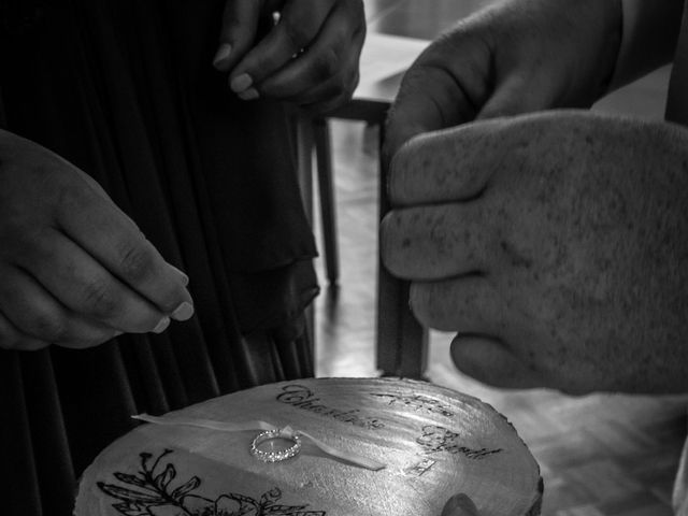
[INFO] the diamond ring @ (274, 449) major axis length: 2.1 cm
[INFO] physical length of the ribbon bow @ (262, 427): 10.9 cm
[INFO] range to the diamond ring @ (274, 449): 55.7 cm
